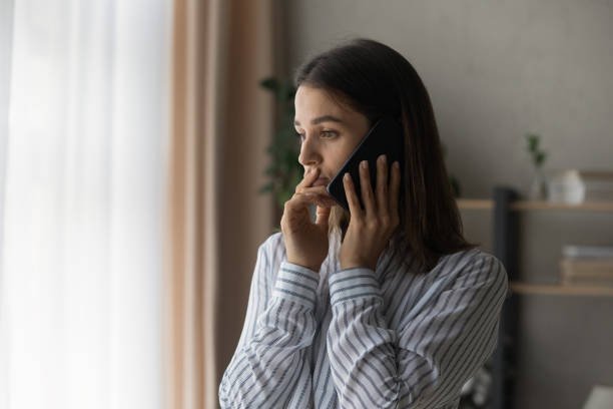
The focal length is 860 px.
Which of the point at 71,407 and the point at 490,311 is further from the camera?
the point at 71,407

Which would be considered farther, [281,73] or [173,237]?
[281,73]

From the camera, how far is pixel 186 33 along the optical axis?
292cm

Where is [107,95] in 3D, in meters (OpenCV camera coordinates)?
(-0.57, -0.31, 2.45)

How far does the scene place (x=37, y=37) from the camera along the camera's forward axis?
2.18m

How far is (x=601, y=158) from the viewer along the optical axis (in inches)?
130

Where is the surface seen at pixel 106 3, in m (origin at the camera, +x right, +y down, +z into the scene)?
(-0.58, -0.58, 2.48)

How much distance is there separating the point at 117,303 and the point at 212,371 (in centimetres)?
56

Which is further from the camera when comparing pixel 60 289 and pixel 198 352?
pixel 198 352

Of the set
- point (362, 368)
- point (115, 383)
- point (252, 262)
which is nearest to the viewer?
point (362, 368)

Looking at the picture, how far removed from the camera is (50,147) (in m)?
2.23

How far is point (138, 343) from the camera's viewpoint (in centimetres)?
263

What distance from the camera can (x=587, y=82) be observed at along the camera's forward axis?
10.9 ft

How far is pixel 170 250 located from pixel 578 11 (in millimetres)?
1825

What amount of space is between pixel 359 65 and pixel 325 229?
262 mm

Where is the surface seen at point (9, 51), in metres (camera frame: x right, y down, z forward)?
(-0.70, -0.36, 2.04)

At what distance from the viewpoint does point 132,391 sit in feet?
8.56

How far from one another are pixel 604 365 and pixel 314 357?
7.76ft

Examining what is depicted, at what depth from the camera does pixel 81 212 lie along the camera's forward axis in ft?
7.75

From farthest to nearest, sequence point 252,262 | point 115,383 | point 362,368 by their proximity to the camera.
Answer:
point 252,262, point 115,383, point 362,368

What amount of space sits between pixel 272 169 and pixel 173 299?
25.9 inches

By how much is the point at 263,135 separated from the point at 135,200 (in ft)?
2.66

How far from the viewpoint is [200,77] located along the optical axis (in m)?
2.94
